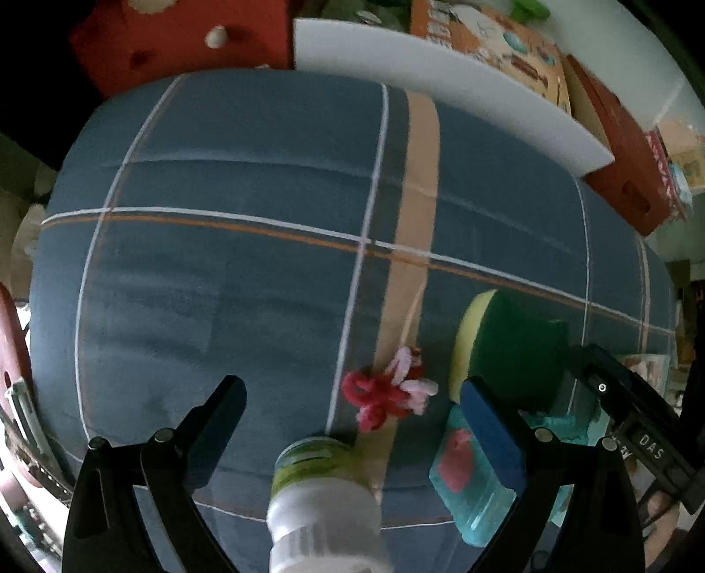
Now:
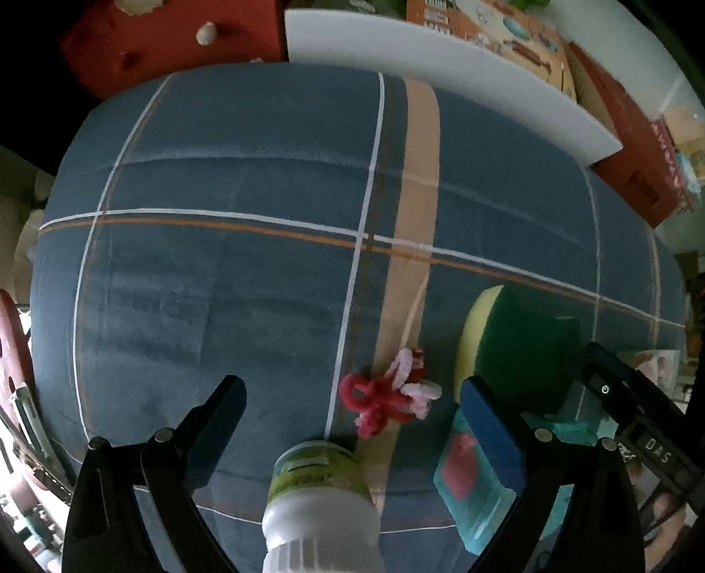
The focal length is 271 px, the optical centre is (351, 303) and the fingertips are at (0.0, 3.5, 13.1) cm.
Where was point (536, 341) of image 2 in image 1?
[528, 343]
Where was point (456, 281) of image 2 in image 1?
[452, 286]
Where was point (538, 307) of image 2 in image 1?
[530, 312]
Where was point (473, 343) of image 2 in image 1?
[467, 344]
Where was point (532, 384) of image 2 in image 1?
[525, 383]
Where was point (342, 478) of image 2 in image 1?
[344, 470]
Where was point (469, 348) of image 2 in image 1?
[464, 348]
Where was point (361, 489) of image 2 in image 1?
[363, 482]
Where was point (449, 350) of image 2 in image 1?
[445, 350]
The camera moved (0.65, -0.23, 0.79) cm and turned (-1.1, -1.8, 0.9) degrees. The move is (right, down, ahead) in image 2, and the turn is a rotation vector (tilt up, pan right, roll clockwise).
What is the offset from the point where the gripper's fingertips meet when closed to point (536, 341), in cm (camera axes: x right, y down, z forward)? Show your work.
Same point in image 1: (528, 343)
Lens distortion: too large to triangulate
Estimated depth: about 13.8 cm
Right of the camera: about 11.5 cm
Down from the camera: about 2.4 cm
From the fingertips = (right, down, depth) - fingertips = (11.5, 2.4, 13.8) - (0.0, 3.5, 13.1) = (11.5, -1.1, 0.7) cm
Between the fingers? no
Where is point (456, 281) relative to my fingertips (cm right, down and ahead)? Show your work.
Same point in image 1: (452, 286)
Lens distortion: small
Without the rotation = (452, 286) rotated by (1.1, 1.8, -0.9) degrees = (462, 279)
Disparity in x = 462 - 456 = 6 px, too small to triangulate
Estimated depth: about 16.4 cm
Right of the camera: about 6.7 cm
Down from the camera: about -1.4 cm
From the fingertips = (right, down, depth) - fingertips = (6.7, -1.4, 16.4) - (0.0, 3.5, 13.1) = (6.7, -4.9, 3.3) cm
Between the fingers? no
